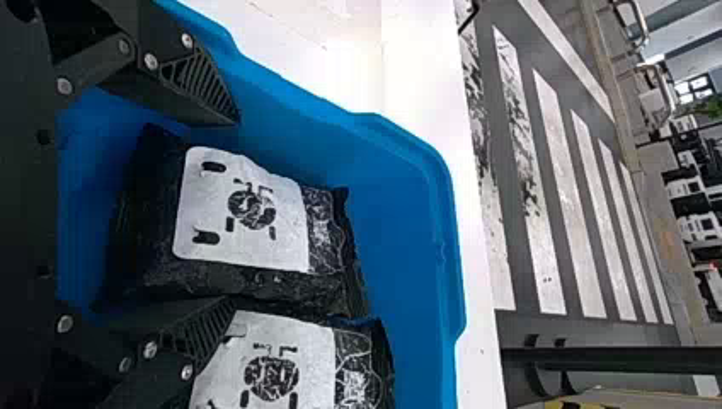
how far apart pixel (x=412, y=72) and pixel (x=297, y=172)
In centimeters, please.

about 22 centimeters

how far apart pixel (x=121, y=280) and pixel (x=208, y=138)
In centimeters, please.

about 9 centimeters

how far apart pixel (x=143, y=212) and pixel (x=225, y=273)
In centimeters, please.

about 5 centimeters

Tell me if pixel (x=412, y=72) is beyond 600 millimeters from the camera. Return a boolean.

false

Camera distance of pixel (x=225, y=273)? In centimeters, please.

about 16 centimeters

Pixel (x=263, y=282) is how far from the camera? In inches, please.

about 7 inches

